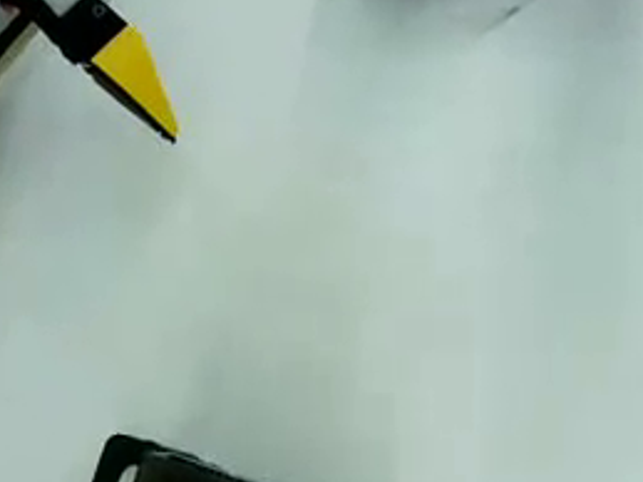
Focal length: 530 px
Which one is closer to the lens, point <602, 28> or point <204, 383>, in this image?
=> Depth-wise, of point <602, 28> and point <204, 383>, the nearer is point <204, 383>.
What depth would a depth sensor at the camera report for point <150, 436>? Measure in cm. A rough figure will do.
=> The estimated depth of point <150, 436> from the camera is 18 cm.
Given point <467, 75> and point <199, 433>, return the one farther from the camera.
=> Of point <467, 75> and point <199, 433>, the one farther from the camera is point <467, 75>.
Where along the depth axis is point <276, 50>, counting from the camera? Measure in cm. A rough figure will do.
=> Along the camera's viewing axis, point <276, 50> is 28 cm out.
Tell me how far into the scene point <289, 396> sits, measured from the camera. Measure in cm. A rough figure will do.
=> The picture puts point <289, 396> at a depth of 19 cm.
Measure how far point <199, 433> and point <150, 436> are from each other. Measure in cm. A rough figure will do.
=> A straight line from point <199, 433> to point <150, 436> would be 2 cm long.
